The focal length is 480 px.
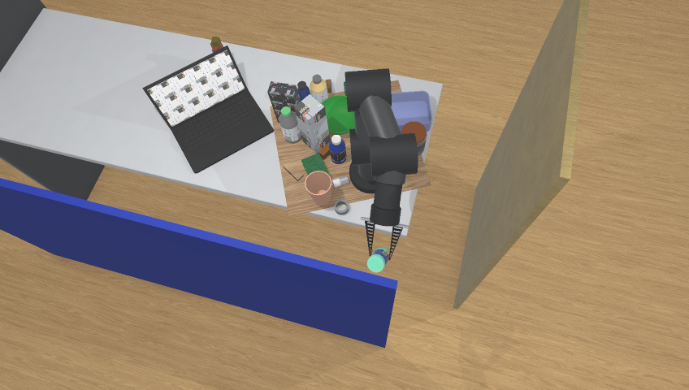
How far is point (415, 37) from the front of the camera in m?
2.815

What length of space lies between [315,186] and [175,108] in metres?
0.567

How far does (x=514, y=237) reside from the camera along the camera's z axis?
1.258m

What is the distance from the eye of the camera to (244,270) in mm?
1341

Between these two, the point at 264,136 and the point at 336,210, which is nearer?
the point at 336,210

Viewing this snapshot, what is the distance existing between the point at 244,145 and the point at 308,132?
0.264 metres

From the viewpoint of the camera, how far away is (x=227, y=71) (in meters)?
1.662

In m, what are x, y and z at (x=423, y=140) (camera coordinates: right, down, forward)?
(0.253, -0.175, 1.538)

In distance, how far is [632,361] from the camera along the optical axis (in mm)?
2053

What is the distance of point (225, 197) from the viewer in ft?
8.107

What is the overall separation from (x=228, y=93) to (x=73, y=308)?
1374mm

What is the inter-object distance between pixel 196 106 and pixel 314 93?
418 mm

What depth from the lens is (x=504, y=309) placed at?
216.8 centimetres

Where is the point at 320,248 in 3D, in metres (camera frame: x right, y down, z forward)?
(-0.116, 0.258, 2.334)

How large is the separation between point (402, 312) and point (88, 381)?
4.724 feet

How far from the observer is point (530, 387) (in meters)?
2.034

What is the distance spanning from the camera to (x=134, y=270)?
2.058 m

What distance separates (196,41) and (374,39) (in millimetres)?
1262

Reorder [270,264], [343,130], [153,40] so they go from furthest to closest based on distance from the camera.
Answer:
[153,40] > [343,130] > [270,264]

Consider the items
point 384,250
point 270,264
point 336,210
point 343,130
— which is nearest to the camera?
point 270,264

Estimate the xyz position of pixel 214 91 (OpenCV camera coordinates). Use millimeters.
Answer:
(-456, -363, 1684)

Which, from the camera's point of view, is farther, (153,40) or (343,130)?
(153,40)

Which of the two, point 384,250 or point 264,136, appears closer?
point 384,250
